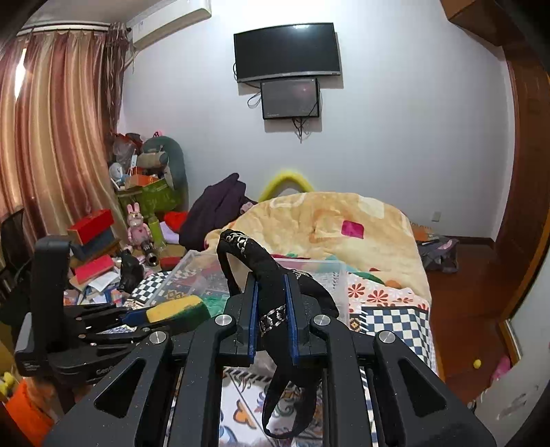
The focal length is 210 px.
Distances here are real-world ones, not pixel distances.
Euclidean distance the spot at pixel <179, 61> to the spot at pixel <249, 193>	4.5 ft
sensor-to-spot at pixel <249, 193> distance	5.6 ft
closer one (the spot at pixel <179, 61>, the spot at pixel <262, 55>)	the spot at pixel <262, 55>
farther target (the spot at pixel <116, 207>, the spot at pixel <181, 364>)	the spot at pixel <116, 207>
